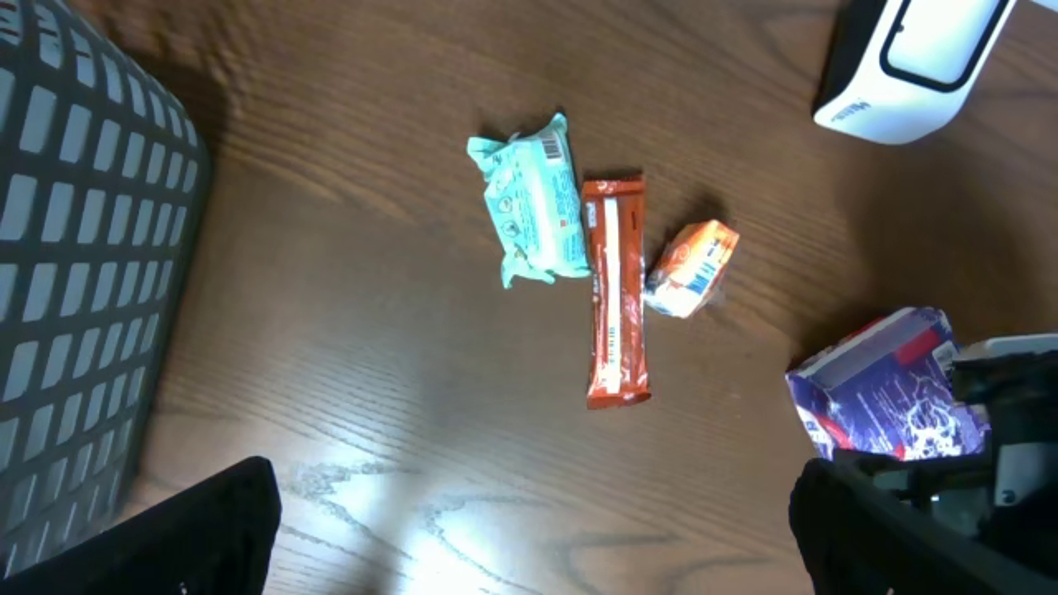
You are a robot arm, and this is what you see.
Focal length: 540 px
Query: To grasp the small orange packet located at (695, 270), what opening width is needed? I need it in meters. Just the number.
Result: 0.047
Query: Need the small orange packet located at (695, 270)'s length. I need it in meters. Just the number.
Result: 0.078
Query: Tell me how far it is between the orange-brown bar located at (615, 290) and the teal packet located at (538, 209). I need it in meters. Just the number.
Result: 0.088
